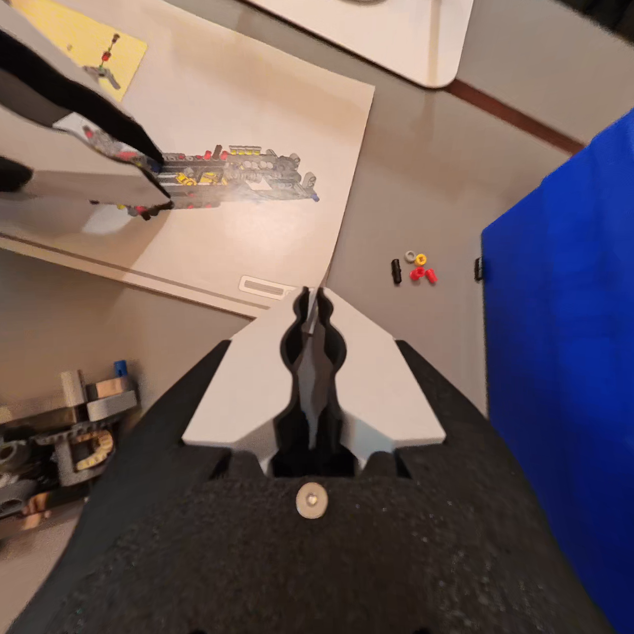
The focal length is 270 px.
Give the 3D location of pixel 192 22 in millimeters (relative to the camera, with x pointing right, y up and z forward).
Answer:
(-86, 202, 183)

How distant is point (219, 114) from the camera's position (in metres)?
0.176

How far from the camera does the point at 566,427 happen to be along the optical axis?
12.8 cm

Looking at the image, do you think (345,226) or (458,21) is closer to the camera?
(345,226)

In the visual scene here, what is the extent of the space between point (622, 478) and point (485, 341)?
0.095 m

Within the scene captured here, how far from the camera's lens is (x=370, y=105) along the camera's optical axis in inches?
8.00

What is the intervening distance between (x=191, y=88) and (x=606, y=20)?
240.4 centimetres

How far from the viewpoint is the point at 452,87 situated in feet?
0.735

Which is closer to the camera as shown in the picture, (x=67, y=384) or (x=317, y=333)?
(x=67, y=384)

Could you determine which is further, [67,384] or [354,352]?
[67,384]

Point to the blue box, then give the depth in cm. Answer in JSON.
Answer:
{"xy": [566, 308], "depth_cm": 13.4}

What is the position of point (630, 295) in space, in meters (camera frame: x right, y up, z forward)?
(0.128, 0.009, 0.108)

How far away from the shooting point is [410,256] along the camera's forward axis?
0.189m

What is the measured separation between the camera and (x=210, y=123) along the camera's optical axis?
173 mm

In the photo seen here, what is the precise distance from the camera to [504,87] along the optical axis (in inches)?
9.31

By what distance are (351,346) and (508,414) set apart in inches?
5.33

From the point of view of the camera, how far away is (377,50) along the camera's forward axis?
211mm

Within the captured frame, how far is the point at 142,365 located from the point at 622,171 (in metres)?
0.245
